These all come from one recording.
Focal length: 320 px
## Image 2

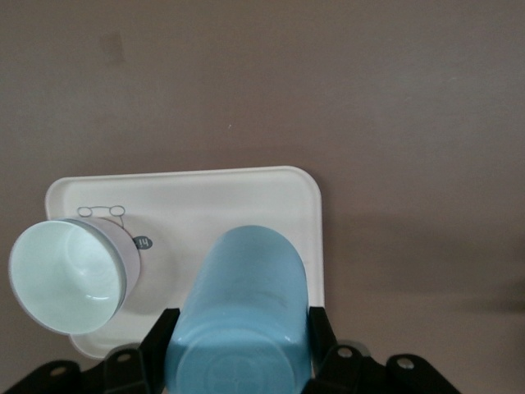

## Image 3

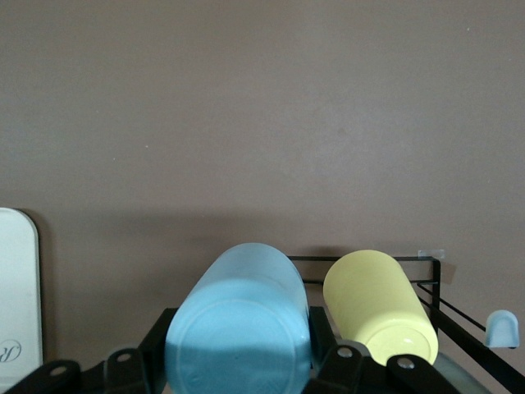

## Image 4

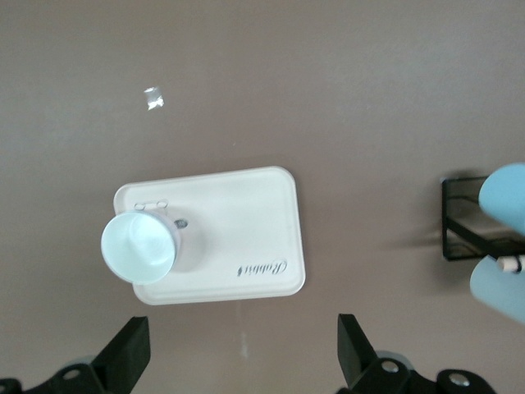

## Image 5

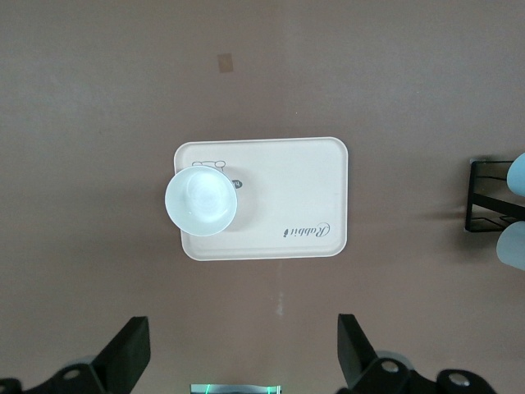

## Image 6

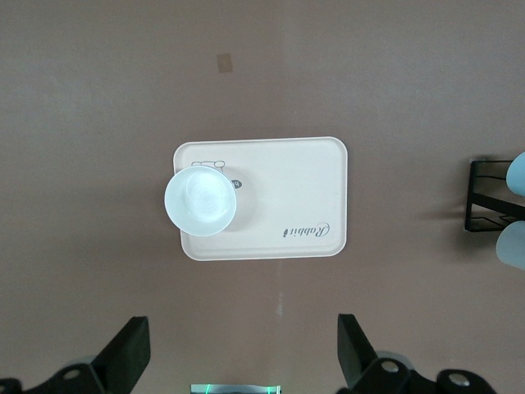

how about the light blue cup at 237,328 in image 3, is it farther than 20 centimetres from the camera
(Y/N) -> N
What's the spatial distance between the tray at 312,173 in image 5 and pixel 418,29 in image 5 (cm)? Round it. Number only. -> 29
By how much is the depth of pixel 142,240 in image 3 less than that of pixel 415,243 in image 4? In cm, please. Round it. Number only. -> 14
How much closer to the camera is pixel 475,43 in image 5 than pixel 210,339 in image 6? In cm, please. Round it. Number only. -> 12
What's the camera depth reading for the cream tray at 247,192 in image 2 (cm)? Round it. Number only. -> 33
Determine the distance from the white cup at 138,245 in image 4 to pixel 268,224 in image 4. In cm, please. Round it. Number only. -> 22
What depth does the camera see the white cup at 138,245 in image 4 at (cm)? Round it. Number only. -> 54
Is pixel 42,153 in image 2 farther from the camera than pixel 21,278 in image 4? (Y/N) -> N
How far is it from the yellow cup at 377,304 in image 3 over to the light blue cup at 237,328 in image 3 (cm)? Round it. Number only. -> 13
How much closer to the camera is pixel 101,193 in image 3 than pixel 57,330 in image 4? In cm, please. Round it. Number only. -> 25
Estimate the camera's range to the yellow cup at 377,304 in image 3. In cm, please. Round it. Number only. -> 22
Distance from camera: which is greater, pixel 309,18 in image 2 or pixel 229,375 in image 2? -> pixel 309,18 in image 2
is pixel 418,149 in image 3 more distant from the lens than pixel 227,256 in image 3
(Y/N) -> Y
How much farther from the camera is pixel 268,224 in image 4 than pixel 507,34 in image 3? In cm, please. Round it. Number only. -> 18
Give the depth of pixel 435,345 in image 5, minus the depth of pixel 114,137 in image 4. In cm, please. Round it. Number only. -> 12
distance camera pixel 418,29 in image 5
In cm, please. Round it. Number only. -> 52
